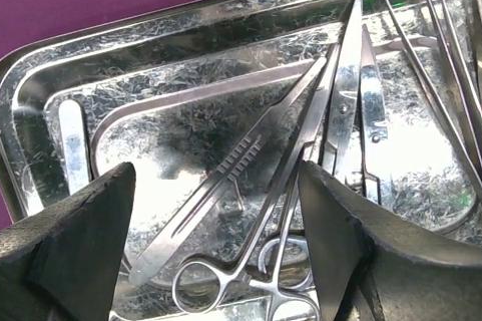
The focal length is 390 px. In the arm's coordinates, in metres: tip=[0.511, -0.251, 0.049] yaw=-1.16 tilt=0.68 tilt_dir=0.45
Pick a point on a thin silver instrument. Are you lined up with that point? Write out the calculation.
Thin silver instrument: at (206, 195)
Where the gripper would land if lowered vertically: (221, 148)
Offset right in the picture ≈ -0.006 m
Offset up in the picture ≈ -0.022 m
Picture right, in the arm's axes = (cos(yaw), sin(yaw)) = (cos(-1.16), sin(-1.16)) = (0.399, -0.917)
Picture up, in the arm's axes = (-sin(yaw), cos(yaw)) = (0.917, 0.399)
Move = offset right · picture right + offset up · picture up = -0.006 · (0.399, -0.917) + (-0.022) · (0.917, 0.399) = (-0.023, -0.003) m
New position = tip + move = (0.511, -0.251) + (-0.023, -0.003) = (0.488, -0.254) m
Distance to move = √((-0.023)² + (-0.003)²) = 0.023 m
Lined up (within 0.02 m)? 0.023 ≥ 0.02, so no
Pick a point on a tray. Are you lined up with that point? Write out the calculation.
Tray: at (168, 84)
Where the gripper would land if lowered vertically: (221, 148)
Offset right in the picture ≈ -0.023 m
Offset up in the picture ≈ 0.028 m
Picture right, in the arm's axes = (cos(yaw), sin(yaw)) = (cos(-1.16), sin(-1.16)) = (0.399, -0.917)
Picture up, in the arm's axes = (-sin(yaw), cos(yaw)) = (0.917, 0.399)
Move = offset right · picture right + offset up · picture up = -0.023 · (0.399, -0.917) + 0.028 · (0.917, 0.399) = (0.016, 0.032) m
New position = tip + move = (0.511, -0.251) + (0.016, 0.032) = (0.527, -0.219) m
Distance to move = √(0.016² + 0.032²) = 0.036 m
Lined up (within 0.02 m)? 0.036 ≥ 0.02, so no
